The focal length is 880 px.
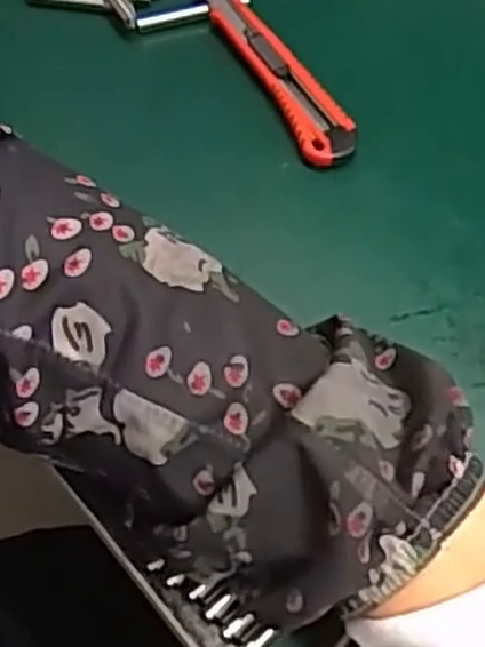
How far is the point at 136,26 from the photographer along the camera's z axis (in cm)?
44.0

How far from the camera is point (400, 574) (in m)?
0.243

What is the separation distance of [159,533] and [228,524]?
0.034 meters

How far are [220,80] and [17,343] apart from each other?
25.5cm

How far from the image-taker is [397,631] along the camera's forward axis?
248 millimetres

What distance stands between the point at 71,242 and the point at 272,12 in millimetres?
260

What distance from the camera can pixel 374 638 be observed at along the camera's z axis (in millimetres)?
255

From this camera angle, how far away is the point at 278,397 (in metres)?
0.247

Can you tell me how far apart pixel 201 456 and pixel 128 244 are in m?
0.062

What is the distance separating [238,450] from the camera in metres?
0.245

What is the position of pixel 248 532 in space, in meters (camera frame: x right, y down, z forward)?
(0.001, 0.057, 0.252)

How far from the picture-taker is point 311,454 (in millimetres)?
232

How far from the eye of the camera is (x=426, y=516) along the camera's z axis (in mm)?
245

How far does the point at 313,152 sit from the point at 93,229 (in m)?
0.165

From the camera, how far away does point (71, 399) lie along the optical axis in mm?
246

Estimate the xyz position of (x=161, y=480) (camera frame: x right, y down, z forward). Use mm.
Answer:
(-23, 44, 252)

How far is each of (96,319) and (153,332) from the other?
0.016 metres

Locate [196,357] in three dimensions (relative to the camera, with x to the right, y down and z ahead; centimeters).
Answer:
(-1.3, 0.9, 24.4)
